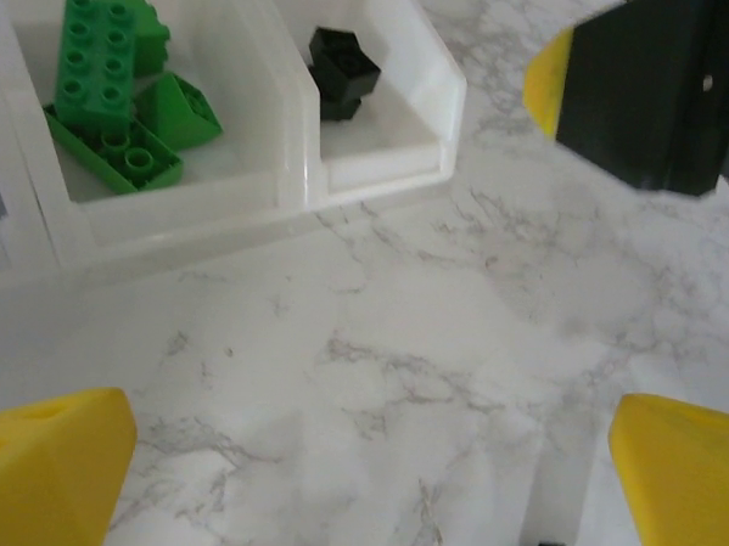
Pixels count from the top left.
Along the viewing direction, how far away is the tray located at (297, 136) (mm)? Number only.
244

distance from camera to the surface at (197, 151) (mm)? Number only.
285

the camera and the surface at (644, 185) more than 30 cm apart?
No

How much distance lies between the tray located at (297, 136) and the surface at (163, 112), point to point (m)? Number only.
0.082

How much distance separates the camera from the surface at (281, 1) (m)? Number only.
0.338

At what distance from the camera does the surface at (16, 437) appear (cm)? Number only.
7.2

